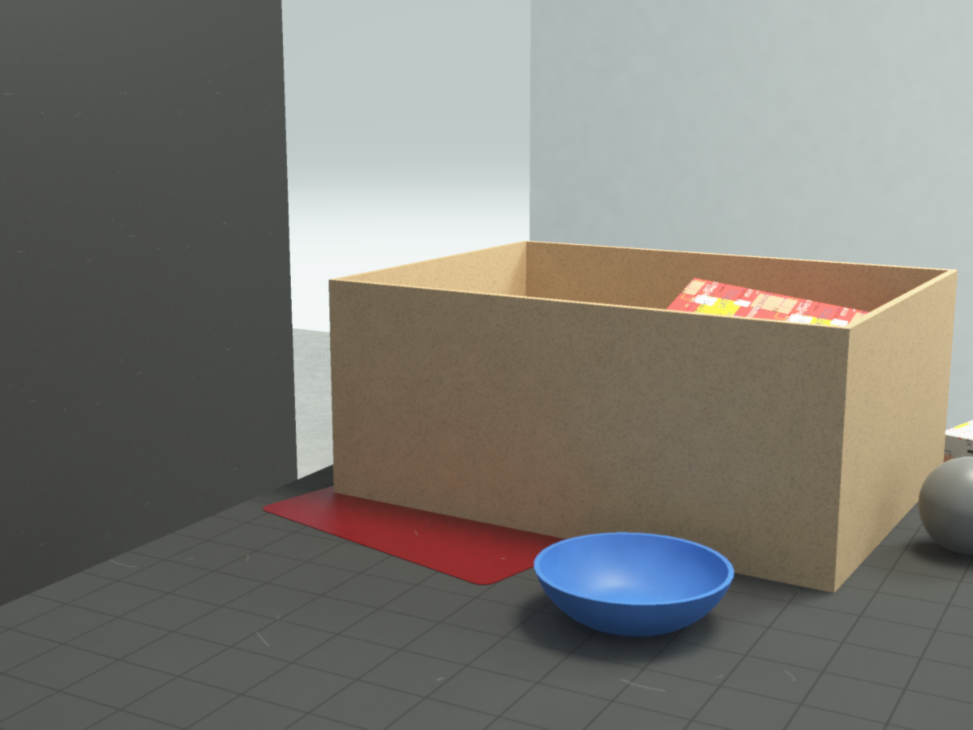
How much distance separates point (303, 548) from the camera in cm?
89.8

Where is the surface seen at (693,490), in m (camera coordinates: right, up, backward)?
(0.137, -0.083, -0.855)

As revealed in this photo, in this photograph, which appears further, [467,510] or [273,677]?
[467,510]

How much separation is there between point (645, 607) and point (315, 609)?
0.687 ft

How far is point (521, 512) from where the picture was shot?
93.0 centimetres

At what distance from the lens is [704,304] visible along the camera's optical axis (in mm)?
1022

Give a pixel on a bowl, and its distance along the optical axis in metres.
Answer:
[633,581], 0.815 metres

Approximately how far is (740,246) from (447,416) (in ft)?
13.869

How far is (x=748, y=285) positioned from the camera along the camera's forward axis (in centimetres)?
111.9

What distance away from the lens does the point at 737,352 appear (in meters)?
0.821

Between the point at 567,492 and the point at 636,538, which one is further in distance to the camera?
the point at 567,492

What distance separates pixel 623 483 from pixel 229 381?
709 millimetres

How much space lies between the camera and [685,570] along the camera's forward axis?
0.806 m

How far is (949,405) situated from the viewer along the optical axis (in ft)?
13.880

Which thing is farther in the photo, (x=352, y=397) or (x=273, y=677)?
(x=352, y=397)

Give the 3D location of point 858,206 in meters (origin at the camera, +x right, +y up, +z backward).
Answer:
(1.292, 0.551, -4.477)

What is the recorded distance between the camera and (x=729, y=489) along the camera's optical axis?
2.759ft

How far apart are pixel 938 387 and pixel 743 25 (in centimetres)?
411.7
